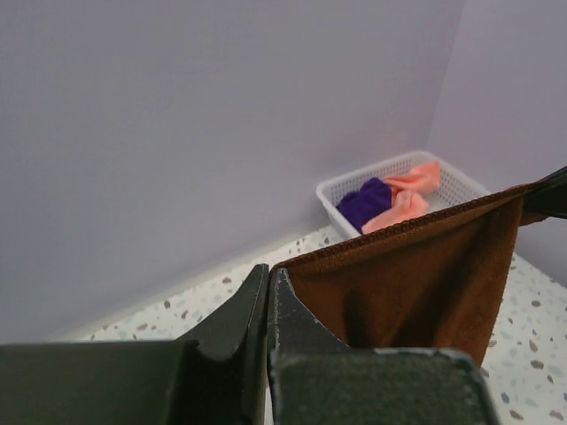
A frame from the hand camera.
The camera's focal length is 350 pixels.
what's the gap in depth from pixel 225,115 to pixel 438,187
In inches, please. A rough figure will do.
Answer:
11 in, approximately.
Tell me how far into the scene pixel 225,250 sits, measured from the camera. In inches, please. A rough figure will do.
Answer:
Pixel 225,250 sits about 30 in away.
how far away is pixel 491,20 from the camera in this shot
In inches, please. A rough figure will do.
Answer:
Maybe 27 in.
How long would a straight line from pixel 143,164 to pixel 225,250 be? In inches, please. A rough figure will do.
Answer:
Around 11 in.
